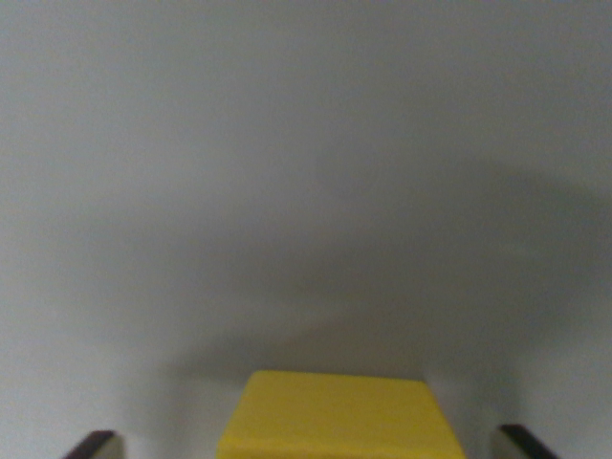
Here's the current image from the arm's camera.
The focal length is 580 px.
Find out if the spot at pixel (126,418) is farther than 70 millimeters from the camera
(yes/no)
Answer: yes
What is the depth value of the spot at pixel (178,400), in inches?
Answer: ~6.0 inches
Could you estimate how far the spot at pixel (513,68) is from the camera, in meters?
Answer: ~0.142 meters
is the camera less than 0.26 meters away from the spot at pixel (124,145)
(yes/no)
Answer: yes
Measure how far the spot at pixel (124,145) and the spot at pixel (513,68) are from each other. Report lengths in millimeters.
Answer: ~97 millimeters
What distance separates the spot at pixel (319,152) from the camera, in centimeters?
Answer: ~14.5 centimeters
